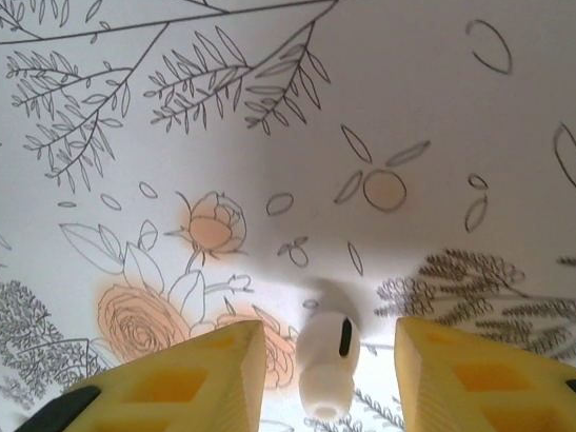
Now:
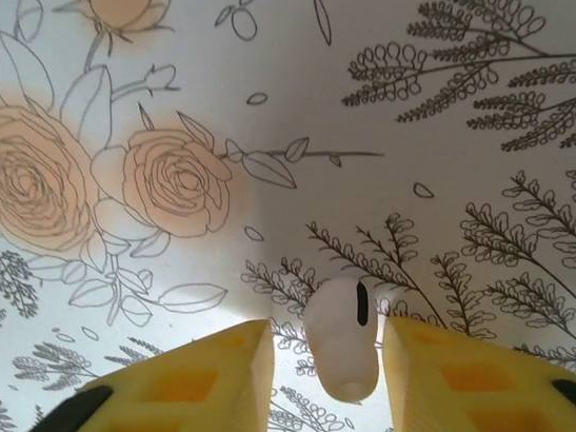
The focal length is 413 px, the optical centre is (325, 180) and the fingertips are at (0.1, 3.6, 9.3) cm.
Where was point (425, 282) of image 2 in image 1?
out of view
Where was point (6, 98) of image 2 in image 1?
[131, 282]
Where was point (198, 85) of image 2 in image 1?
[266, 290]
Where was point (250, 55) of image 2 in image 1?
[303, 275]
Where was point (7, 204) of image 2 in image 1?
[129, 350]
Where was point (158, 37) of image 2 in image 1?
[237, 257]
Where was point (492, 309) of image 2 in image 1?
out of view
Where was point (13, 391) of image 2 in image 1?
out of view
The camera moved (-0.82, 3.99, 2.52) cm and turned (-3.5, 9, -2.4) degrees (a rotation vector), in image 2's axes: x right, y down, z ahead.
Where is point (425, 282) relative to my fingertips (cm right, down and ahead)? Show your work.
In image 1: out of view, so can't triangulate
Estimated depth ≈ 8.6 cm
Right of the camera = (x - centre x) × depth / focal length = (425 - 325) × 8.6 / 413 = 2.1 cm
Down from the camera = (y - centre y) × depth / focal length = (282 - 180) × 8.6 / 413 = 2.1 cm
Offset = (right, down, depth) - fingertips = (2.1, 2.1, 8.6) - (0.1, 3.6, 9.3) = (2.0, -1.5, -0.7) cm
If I closed now, would that point be between the fingertips? maybe
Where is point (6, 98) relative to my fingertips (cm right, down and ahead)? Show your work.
In image 1: (131, 282)
Lens distortion: small
Without the rotation = (131, 282) rotated by (3.5, -9, 2.4) degrees = (44, 254)
Shift in y = 254 - 98 = 156 px
Pixels from centre = 254 - 180 = 74 px
Depth = (focal length × move down - pixels from centre × move ahead) / shift = (413 × 3.99 - 74 × 2.52) / 156 = (1647.87 - 186.48) / 156 = 1461.39 / 156 = 9.4 cm
Right of the camera = (x - centre x) × depth / focal length = (6 - 325) × 9.4 / 413 = -7.3 cm
Down from the camera = (y - centre y) × depth / focal length = (98 - 180) × 9.4 / 413 = -1.9 cm
Offset = (right, down, depth) - fingertips = (-7.3, -1.9, 9.4) - (0.1, 3.6, 9.3) = (-7.4, -5.5, 0.1) cm
If I closed now, would that point be between the fingertips? no
